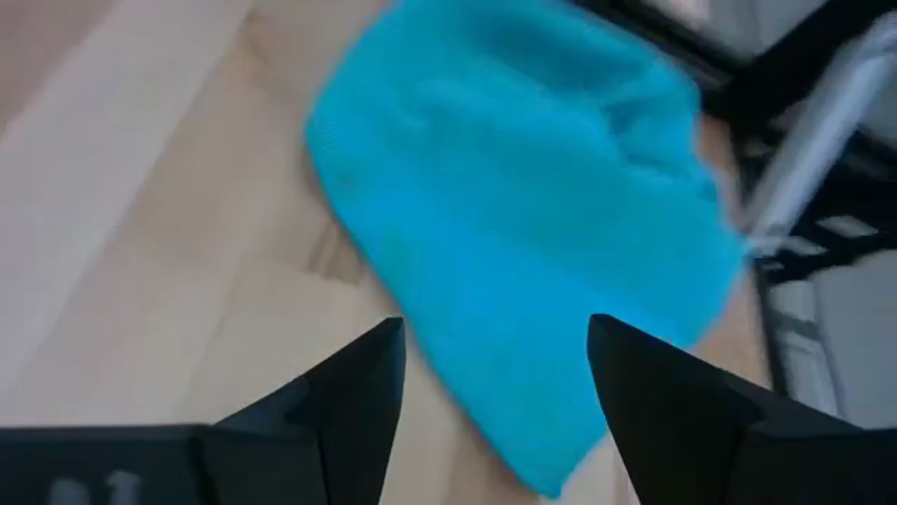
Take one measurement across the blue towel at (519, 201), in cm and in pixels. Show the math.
Physical span ~ 21.6 cm
Edge pixels: (350, 48), (681, 347)
Span in the image = sqrt((681 - 350)**2 + (347 - 48)**2) = 446 px
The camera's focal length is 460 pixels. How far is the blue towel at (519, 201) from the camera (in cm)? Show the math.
Distance = focal length * physical span / span in the image = 460 * 21.6 / 446 = 22.3 cm
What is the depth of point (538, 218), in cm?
21.3
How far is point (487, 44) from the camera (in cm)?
23.4
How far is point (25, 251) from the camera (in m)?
0.146
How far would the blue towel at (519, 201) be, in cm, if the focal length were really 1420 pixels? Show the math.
Distance = focal length * physical span / span in the image = 1420 * 21.6 / 446 = 68.8 cm
